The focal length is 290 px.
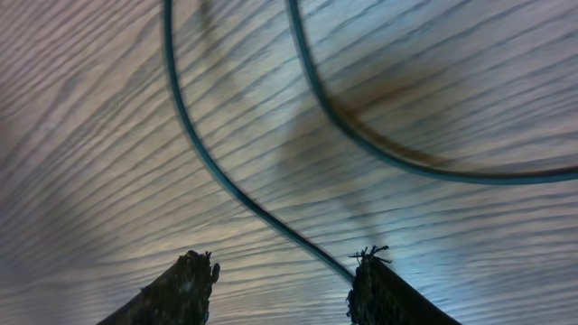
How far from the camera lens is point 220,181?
0.176 meters

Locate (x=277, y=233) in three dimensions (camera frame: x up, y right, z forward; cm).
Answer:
(-4.4, -0.5, 17.7)

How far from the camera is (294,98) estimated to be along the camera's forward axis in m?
0.149

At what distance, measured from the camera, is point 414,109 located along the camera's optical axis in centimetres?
13.6

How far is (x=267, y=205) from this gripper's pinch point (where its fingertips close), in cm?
7.9

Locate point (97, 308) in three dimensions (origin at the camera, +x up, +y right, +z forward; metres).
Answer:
(-0.126, -0.162, 0.249)

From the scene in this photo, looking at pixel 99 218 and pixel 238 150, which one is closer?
pixel 238 150

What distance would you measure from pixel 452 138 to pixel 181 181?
0.498 feet

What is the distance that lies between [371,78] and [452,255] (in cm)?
10.1

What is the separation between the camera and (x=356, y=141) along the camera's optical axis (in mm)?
147

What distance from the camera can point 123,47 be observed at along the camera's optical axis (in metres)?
0.165

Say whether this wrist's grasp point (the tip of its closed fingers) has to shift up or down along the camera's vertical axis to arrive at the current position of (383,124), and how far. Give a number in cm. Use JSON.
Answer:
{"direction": "up", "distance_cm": 5.3}

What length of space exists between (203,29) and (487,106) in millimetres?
140

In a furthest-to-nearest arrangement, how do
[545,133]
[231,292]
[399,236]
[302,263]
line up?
[231,292], [302,263], [399,236], [545,133]

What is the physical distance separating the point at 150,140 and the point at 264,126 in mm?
75

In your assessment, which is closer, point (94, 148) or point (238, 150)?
point (238, 150)

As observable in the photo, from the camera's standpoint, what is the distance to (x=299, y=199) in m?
0.166

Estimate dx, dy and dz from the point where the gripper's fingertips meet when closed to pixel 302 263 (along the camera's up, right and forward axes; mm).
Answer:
(-28, 10, 84)

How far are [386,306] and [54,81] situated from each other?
0.736 ft

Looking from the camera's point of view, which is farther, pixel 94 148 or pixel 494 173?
pixel 94 148

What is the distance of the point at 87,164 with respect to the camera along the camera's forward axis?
0.200 metres

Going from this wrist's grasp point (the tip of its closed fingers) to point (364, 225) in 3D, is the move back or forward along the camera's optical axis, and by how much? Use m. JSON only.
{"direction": "forward", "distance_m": 0.066}

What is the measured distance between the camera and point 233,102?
158mm

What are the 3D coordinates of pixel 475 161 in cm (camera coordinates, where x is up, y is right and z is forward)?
(0.0, 8.8, 13.6)

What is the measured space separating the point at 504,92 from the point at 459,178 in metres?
0.042

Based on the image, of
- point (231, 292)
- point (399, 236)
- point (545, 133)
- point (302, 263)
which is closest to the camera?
point (545, 133)

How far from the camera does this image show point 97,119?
18.6 cm
